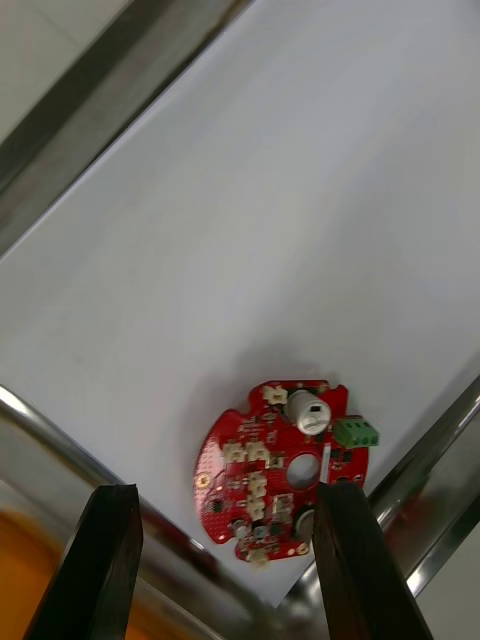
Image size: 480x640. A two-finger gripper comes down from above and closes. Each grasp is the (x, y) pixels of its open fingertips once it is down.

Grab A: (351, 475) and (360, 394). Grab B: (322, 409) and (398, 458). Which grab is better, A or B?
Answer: A

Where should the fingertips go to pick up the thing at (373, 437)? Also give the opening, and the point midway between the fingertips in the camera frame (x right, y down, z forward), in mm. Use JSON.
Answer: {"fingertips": [[325, 452], [387, 416]], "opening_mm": 36, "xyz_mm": [61, 60, 190]}

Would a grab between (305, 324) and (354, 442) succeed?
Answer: No

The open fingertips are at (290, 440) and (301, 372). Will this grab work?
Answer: Yes

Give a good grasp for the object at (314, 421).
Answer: [[290, 446], [298, 367]]

